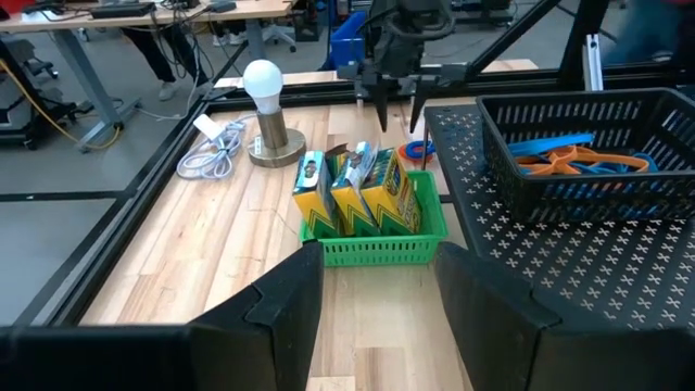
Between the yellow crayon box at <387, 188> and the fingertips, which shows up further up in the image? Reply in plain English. In the image, the yellow crayon box at <387, 188> appears further up.
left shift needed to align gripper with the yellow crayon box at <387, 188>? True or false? false
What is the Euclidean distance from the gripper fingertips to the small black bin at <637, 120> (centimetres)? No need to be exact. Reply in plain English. The small black bin at <637, 120> sits 31 cm from the gripper's fingertips.
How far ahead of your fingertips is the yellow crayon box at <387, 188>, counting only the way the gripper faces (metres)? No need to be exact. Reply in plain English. In the pointing direction, the distance still to close between the jaws and the yellow crayon box at <387, 188> is 0.25 m.
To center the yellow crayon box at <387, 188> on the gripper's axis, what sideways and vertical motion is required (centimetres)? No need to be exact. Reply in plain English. The sideways and vertical offset from the gripper's axis to the yellow crayon box at <387, 188> is 3 cm to the right and 6 cm down.
